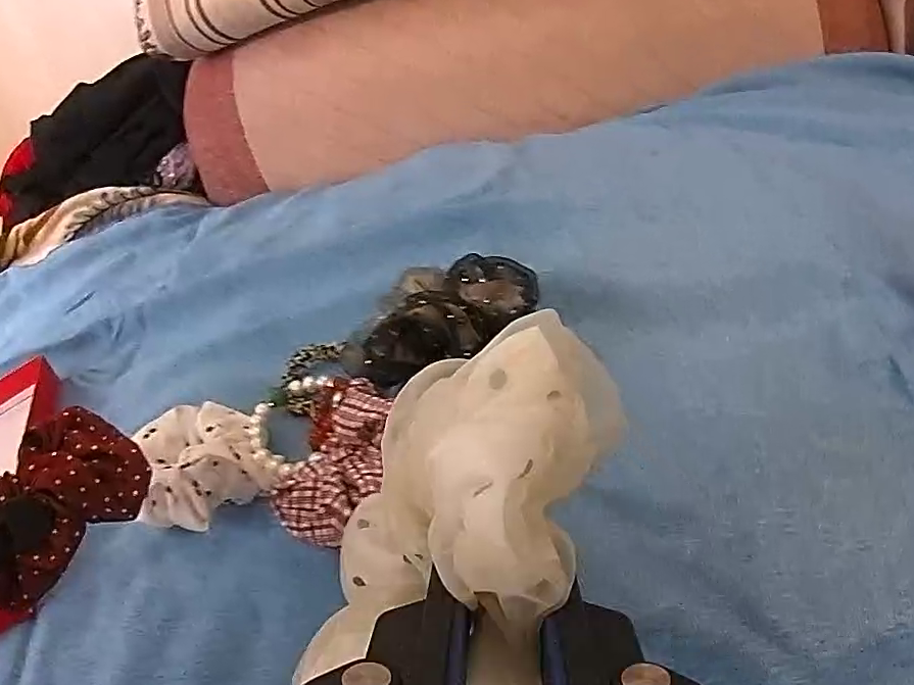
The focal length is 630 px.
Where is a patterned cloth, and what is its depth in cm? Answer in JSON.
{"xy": [320, 497], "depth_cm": 25.2}
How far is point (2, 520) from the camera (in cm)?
17.1
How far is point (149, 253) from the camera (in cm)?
58.3
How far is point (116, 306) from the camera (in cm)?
51.2
